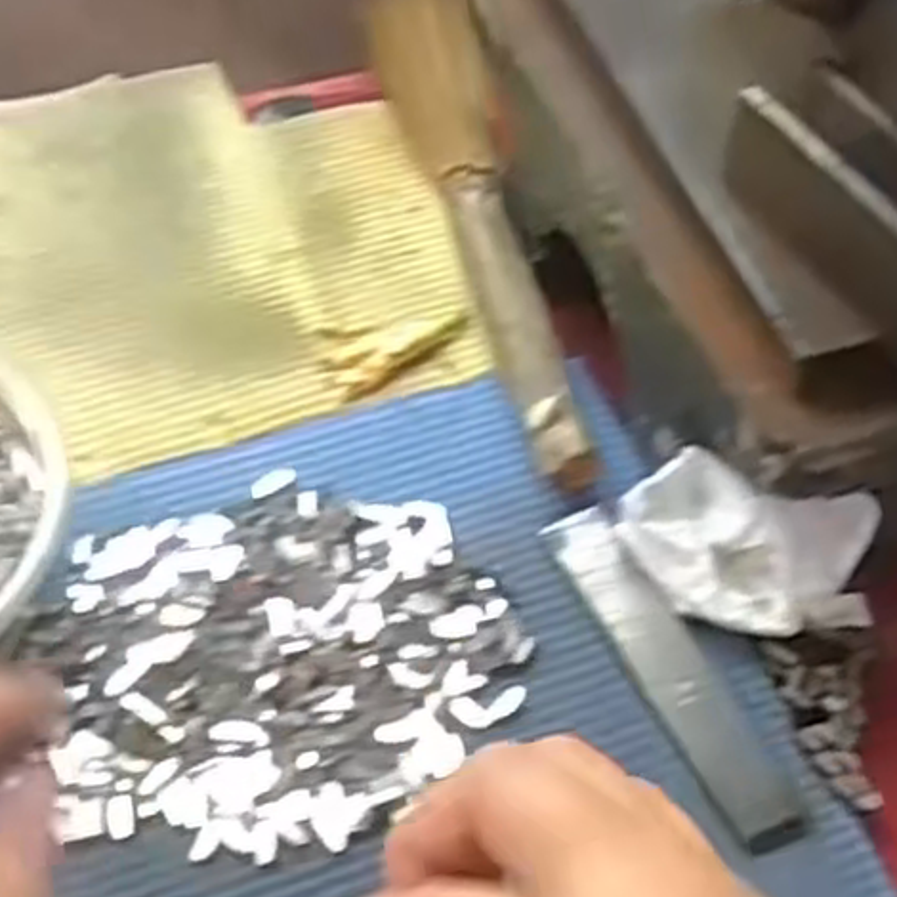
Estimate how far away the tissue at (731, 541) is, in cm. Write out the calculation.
Opposite edges: (616, 531), (863, 598)
Physical size ~ 6.5 cm
Size in pixels = sqrt((863 - 616)**2 + (598 - 531)**2) = 256 px
Focal length ~ 1340 px
Distance = focal length * physical size / size in pixels = 1340 * 6.5 / 256 = 34.0 cm
